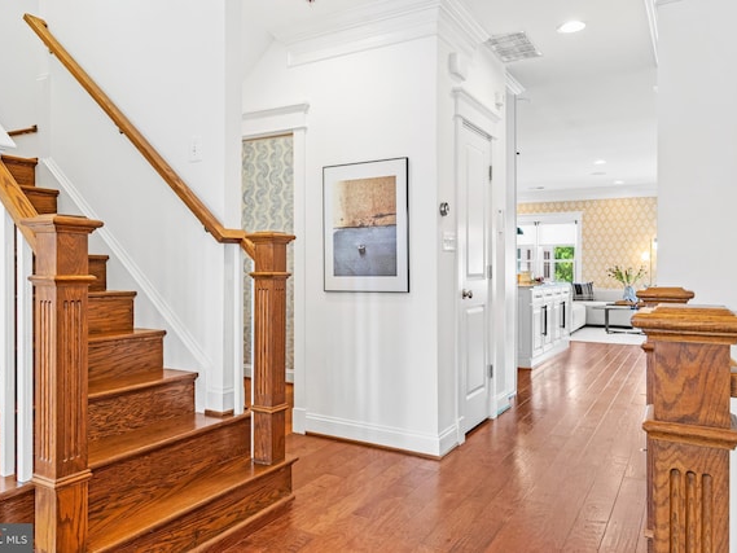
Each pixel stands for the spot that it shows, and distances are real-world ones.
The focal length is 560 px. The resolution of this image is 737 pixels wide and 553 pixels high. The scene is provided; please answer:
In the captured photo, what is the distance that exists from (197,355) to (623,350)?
6676 mm

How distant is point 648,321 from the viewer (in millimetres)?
868

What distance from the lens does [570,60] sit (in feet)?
14.7

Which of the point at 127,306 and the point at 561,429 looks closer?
the point at 127,306

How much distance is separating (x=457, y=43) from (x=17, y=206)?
280cm

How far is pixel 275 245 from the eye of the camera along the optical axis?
2533 mm

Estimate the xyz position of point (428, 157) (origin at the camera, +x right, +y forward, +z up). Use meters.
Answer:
(0.36, 3.34, 0.71)

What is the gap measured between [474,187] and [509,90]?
1.41m

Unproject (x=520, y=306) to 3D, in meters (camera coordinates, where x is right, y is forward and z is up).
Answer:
(1.68, 6.22, -0.33)

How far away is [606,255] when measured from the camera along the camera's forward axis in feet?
38.7

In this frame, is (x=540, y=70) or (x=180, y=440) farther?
(x=540, y=70)

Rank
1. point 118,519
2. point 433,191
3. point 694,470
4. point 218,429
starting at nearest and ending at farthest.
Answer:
1. point 694,470
2. point 118,519
3. point 218,429
4. point 433,191

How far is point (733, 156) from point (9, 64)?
4.22 metres

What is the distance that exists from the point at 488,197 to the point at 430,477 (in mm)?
2163

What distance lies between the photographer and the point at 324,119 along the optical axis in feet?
12.1

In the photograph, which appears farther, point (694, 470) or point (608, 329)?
point (608, 329)

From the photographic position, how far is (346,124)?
3615mm

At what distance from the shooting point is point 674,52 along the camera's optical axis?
2.59 metres

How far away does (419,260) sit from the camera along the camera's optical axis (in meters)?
3.39

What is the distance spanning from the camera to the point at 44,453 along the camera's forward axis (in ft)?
5.59

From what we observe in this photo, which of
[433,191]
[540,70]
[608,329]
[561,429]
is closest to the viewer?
[433,191]

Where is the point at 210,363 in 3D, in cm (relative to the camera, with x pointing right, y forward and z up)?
(-76, 266, -42)

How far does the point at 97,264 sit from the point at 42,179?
72cm
